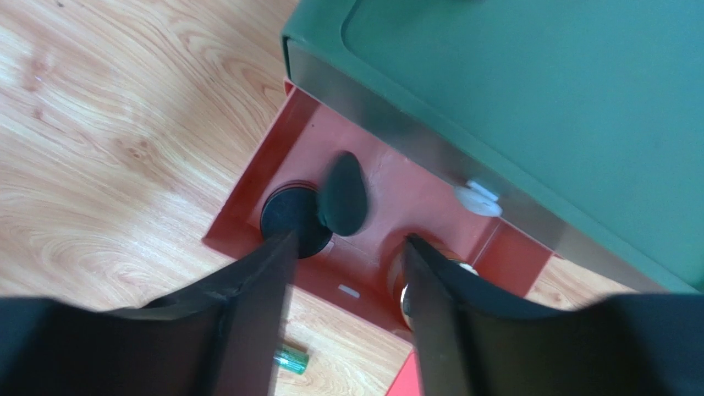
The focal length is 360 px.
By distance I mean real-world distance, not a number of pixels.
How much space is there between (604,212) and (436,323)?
88mm

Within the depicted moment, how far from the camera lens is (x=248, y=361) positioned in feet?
0.296

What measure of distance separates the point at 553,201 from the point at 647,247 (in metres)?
0.051

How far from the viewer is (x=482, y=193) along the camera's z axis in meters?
0.143

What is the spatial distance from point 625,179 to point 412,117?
9.0cm

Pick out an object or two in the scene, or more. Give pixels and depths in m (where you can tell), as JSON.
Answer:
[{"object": "drawer", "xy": [273, 157]}, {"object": "dark round compact", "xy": [285, 210], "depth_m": 0.218}, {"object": "round jar", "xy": [399, 289]}]

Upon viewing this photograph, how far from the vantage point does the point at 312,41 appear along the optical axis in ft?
0.323

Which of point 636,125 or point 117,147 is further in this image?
point 117,147

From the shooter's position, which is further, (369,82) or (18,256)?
(18,256)

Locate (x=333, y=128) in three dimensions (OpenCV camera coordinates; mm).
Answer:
(-10, -47, 246)

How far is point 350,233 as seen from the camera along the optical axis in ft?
0.735

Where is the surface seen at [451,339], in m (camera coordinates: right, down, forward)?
(0.023, 0.031, 0.078)

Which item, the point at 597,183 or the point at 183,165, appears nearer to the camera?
the point at 597,183

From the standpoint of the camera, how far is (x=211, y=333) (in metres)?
0.067

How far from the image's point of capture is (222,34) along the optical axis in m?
0.292

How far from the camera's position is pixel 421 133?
12.0 centimetres

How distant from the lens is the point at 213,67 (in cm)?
29.4

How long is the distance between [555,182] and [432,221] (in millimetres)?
143
